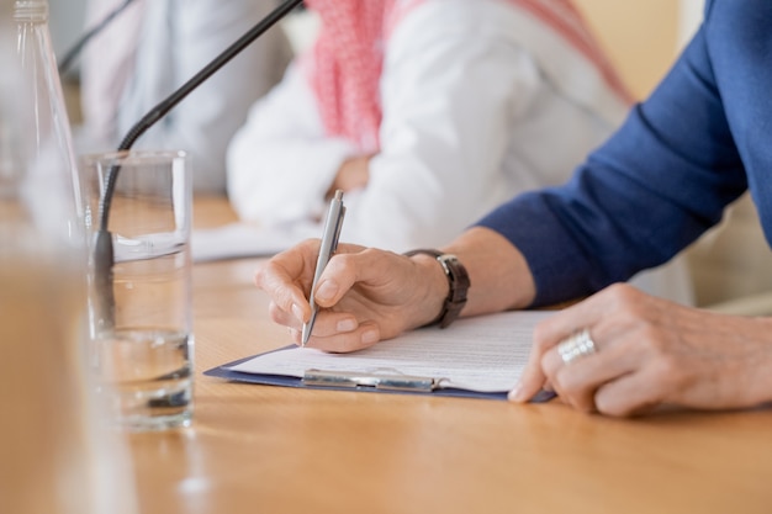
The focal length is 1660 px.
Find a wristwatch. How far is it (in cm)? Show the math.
Position in the image: (453, 284)
Edges: (440, 252), (456, 317)
Size in the image = sqrt((456 - 440)**2 + (317 - 252)**2) = 67 px
Real size ~ 5.2 cm
Depth = focal length * real size / size in the image = 1660 * 5.2 / 67 = 128.8 cm
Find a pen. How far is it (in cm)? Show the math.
Position in the image: (326, 253)
Edges: (302, 345), (340, 190)
Size in the image = sqrt((340 - 302)**2 + (345 - 190)**2) = 160 px
Real size ~ 11.5 cm
Depth = focal length * real size / size in the image = 1660 * 11.5 / 160 = 119.3 cm
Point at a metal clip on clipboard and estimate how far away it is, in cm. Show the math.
Position in the image: (369, 381)
Edges: (303, 377), (438, 385)
Size in the image = sqrt((438 - 303)**2 + (385 - 377)**2) = 135 px
Real size ~ 8.9 cm
Depth = focal length * real size / size in the image = 1660 * 8.9 / 135 = 109.4 cm
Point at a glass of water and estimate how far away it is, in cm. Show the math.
Position in the image: (139, 286)
Edges: (132, 150), (147, 429)
Size in the image = sqrt((147 - 132)**2 + (429 - 150)**2) = 279 px
Real size ~ 17.0 cm
Depth = focal length * real size / size in the image = 1660 * 17.0 / 279 = 101.1 cm
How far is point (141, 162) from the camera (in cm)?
101.4
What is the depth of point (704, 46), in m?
1.416
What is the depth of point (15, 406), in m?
0.657
